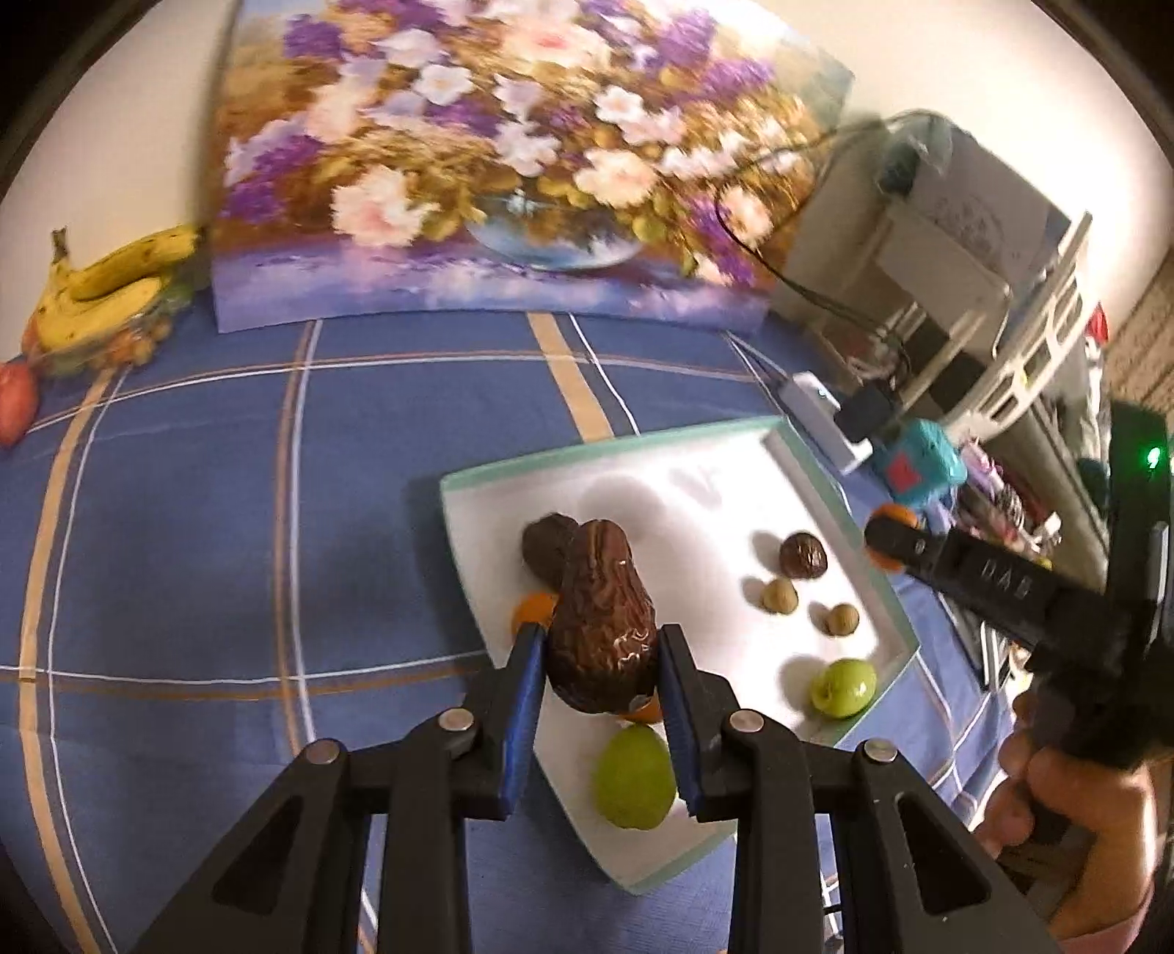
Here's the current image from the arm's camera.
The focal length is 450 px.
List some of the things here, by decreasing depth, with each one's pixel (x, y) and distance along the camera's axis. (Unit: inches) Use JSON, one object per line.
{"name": "white power strip", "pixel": [806, 399], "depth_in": 17.0}
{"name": "teal container", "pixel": [922, 464], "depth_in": 15.4}
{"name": "white tray", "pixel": [704, 512], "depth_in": 12.4}
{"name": "dark brown dried fruit", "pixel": [802, 555], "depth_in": 11.5}
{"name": "small tan nut", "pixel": [842, 620], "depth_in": 11.1}
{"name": "small tan nut", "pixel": [780, 596], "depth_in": 10.8}
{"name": "green fruit", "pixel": [846, 687], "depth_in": 9.3}
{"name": "dark brown dried fruit", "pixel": [546, 541], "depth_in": 9.1}
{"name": "orange fruit", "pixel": [538, 607], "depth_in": 8.3}
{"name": "orange fruit", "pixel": [650, 714], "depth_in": 8.0}
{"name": "orange fruit", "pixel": [903, 514], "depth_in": 7.6}
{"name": "green fruit", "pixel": [634, 783], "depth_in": 6.8}

